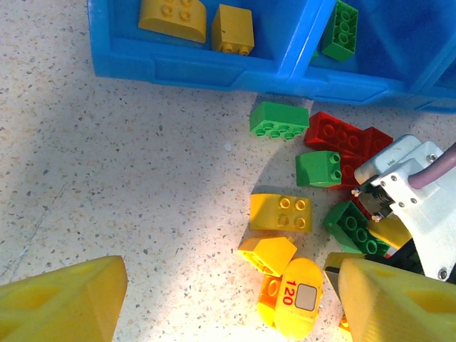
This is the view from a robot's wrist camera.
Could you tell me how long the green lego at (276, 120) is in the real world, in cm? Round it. Approximately 5 centimetres.
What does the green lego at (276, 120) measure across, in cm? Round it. I'd put it at 3 centimetres.
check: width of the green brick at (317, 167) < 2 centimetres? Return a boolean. False
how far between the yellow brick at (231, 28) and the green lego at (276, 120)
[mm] It's about 92 millimetres.
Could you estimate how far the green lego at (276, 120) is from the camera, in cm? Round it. Looks like 25 centimetres.
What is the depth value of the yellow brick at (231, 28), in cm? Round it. I'd estimate 25 centimetres.
